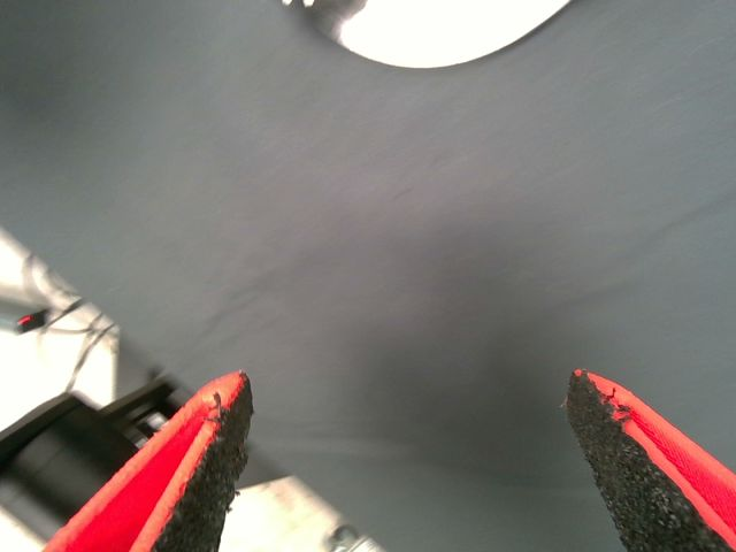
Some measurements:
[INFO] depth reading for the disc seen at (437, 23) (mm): 168
